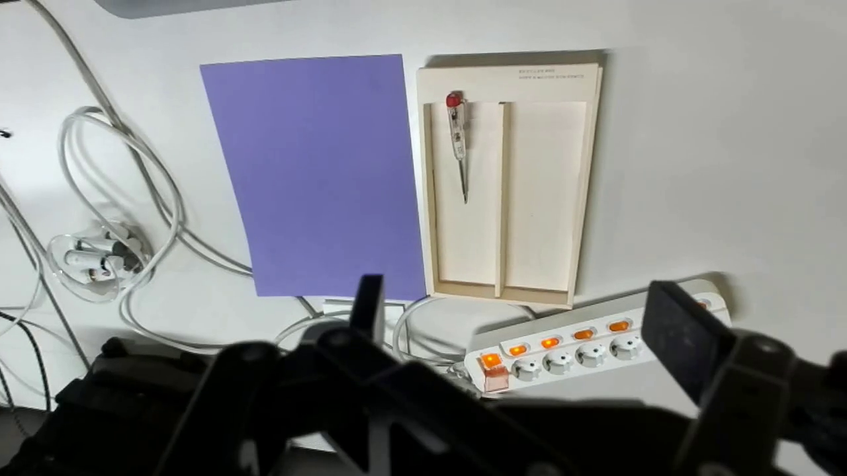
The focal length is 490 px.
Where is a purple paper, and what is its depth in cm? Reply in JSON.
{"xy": [310, 113], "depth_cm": 58.8}
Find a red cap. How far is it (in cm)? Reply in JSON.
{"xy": [454, 98], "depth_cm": 51.8}
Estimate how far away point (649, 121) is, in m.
0.516
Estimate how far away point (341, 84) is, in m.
0.564
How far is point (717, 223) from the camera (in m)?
0.552
